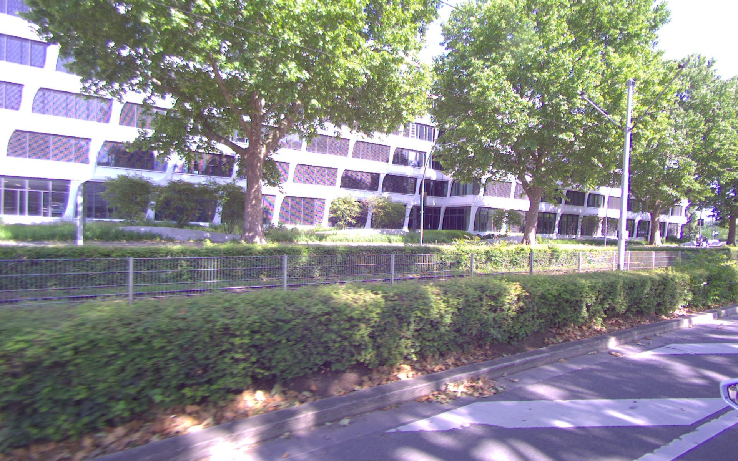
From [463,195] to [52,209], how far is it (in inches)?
1654

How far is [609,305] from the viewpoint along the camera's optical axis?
6147mm

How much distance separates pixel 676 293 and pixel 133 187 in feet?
91.6

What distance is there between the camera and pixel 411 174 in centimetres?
4987

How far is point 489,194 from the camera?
49.2 meters

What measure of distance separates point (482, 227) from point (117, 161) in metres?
40.7

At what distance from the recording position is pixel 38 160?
30.6 metres

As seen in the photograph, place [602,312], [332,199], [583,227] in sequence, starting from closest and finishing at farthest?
[602,312]
[332,199]
[583,227]

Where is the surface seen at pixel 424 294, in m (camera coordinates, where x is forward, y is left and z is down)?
(3.98, -0.55, 0.62)

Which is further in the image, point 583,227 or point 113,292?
point 583,227

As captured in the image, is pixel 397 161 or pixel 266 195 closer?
pixel 266 195

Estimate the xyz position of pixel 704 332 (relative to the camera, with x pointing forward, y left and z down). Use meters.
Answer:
(6.16, -5.42, 1.54)

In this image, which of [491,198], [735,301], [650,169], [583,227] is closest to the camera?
[735,301]

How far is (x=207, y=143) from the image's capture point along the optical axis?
80.7 ft

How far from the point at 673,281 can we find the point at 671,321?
41.0 inches

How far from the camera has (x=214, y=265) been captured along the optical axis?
9.60m

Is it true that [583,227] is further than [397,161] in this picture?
Yes

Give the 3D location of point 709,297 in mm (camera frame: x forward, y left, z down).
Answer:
(8552, -7636, 1403)

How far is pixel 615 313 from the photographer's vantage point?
6.53 meters

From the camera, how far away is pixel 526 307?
4.95m

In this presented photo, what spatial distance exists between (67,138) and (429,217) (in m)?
39.6

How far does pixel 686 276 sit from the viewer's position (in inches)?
301

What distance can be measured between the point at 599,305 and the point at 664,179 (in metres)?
49.6
